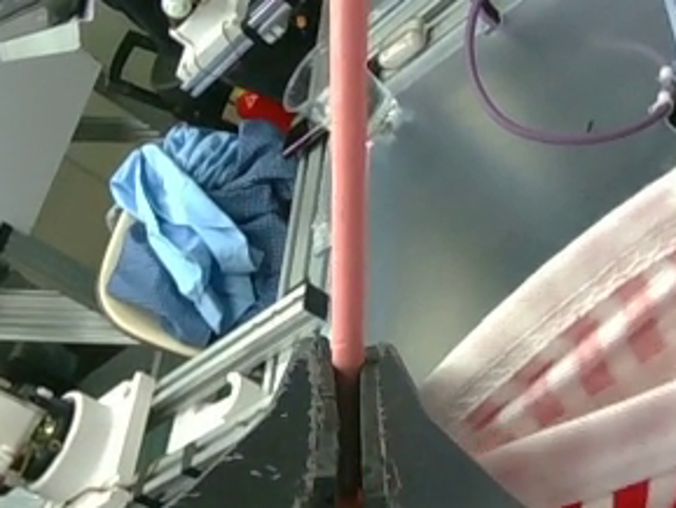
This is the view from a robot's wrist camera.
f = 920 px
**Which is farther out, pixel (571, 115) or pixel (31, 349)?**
pixel (31, 349)

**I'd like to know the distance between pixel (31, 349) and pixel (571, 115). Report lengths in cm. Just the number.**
220.6

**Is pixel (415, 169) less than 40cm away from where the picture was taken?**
no

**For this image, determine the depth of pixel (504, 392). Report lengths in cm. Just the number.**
13.9

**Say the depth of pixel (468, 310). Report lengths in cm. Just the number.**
68.8

